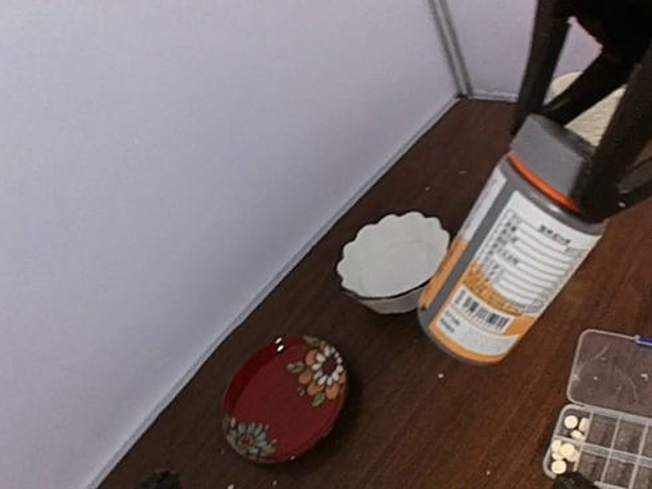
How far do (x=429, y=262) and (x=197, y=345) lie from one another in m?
0.335

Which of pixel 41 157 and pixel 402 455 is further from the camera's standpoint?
pixel 41 157

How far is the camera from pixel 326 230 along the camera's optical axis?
0.679 m

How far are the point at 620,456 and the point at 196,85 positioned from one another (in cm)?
59.6

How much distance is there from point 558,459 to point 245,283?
18.24 inches

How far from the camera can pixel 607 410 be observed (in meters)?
0.307

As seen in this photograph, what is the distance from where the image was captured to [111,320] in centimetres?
51.1

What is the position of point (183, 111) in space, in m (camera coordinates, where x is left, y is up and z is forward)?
(0.178, 0.165, 0.519)

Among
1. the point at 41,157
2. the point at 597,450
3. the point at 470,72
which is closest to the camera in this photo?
the point at 597,450

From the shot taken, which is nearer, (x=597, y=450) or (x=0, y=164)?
(x=597, y=450)

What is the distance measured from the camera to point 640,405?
11.64 inches

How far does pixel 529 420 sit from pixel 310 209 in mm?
442

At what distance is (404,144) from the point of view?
2.528 feet

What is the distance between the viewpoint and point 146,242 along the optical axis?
20.58 inches

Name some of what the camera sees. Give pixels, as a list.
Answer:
- clear plastic pill box (648, 366)

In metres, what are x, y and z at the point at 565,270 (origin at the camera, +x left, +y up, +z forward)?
(-0.094, -0.009, 0.157)

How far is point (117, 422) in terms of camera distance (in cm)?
53.2

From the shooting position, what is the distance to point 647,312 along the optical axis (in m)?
0.354
